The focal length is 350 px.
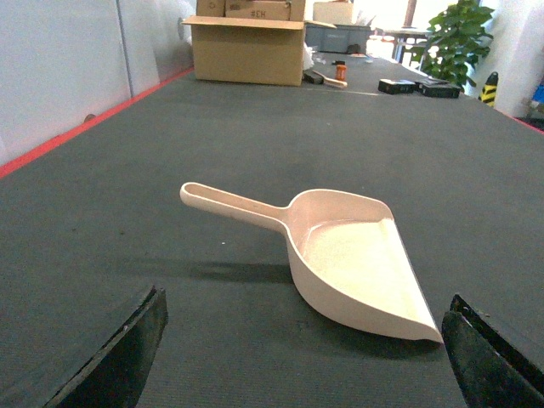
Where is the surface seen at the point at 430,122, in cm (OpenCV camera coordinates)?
(45.0, -26.7, 102.6)

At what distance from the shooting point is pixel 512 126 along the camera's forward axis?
1.000m

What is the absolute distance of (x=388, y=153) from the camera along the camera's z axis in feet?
2.592

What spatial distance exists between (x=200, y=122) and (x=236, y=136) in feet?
0.626

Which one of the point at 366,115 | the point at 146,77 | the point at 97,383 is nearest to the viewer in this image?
the point at 97,383

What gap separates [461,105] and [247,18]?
35.73 inches

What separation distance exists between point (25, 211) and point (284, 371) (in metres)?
0.484

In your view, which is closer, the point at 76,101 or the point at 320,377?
the point at 320,377

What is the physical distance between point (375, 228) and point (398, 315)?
202 millimetres

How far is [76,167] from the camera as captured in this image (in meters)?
0.691

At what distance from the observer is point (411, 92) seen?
1.477m

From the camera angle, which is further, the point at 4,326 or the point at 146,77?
the point at 146,77

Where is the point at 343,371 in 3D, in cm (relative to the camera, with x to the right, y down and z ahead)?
(5.5, 14.1, 29.9)

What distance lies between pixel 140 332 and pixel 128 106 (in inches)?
49.50

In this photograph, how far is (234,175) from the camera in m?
0.668

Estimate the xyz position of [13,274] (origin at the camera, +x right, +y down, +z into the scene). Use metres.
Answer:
(-0.314, 0.074, 0.397)

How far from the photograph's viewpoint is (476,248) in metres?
0.456

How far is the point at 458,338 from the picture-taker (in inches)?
3.71

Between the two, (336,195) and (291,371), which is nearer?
(291,371)

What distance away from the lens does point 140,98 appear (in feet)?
4.152

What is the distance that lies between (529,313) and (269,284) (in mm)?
276

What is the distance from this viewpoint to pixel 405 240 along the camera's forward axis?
47.2 cm

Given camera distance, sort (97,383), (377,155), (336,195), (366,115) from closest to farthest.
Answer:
(97,383), (336,195), (377,155), (366,115)
